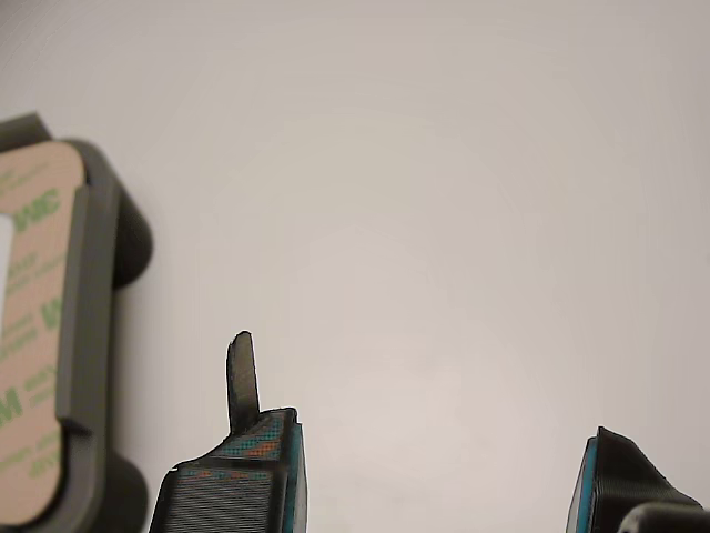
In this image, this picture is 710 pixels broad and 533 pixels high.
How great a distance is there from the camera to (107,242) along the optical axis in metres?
0.274

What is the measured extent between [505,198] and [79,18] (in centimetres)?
26.1

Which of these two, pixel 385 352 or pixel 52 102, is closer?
pixel 385 352

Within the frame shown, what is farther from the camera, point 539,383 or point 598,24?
point 598,24

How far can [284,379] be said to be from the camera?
27.9 centimetres

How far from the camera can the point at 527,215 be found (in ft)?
0.968

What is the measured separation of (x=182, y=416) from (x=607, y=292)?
168mm

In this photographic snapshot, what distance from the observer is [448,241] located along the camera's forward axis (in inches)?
11.61

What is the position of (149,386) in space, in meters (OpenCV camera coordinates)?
(-0.086, 0.040, 0.289)

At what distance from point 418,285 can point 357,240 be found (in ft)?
0.103

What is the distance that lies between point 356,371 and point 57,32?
0.266 meters

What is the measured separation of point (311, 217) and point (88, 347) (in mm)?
106

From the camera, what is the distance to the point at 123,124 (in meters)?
0.342

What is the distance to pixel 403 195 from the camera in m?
0.306

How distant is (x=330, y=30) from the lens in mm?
350

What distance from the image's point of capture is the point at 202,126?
1.099 feet

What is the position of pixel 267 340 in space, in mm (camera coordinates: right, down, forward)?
(-37, 21, 287)

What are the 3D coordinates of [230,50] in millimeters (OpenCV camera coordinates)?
(-67, -114, 352)

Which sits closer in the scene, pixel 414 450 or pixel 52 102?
pixel 414 450

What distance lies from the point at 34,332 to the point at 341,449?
0.118 m

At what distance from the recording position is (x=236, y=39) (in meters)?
0.355
